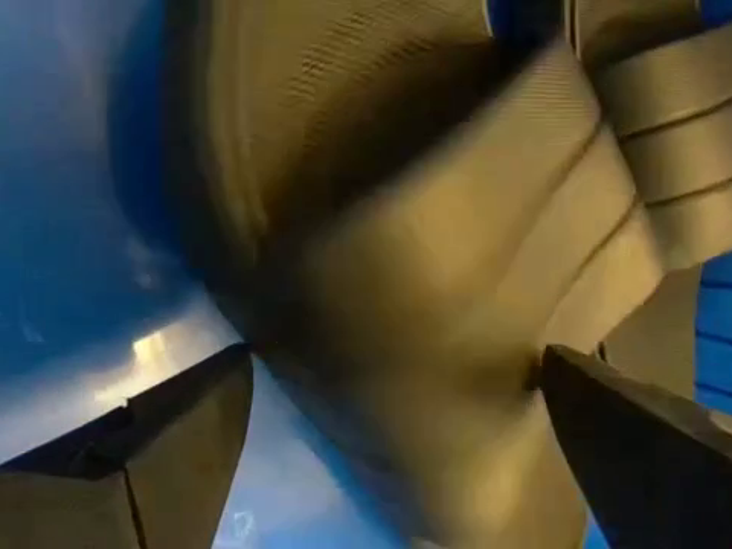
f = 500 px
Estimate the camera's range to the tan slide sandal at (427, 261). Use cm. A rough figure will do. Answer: 10 cm
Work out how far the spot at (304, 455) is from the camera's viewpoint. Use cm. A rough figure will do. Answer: 17 cm
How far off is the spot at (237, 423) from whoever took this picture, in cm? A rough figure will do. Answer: 9 cm
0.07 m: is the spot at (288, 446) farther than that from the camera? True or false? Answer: true
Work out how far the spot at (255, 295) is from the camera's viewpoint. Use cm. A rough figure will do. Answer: 10 cm
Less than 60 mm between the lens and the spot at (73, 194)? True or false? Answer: false
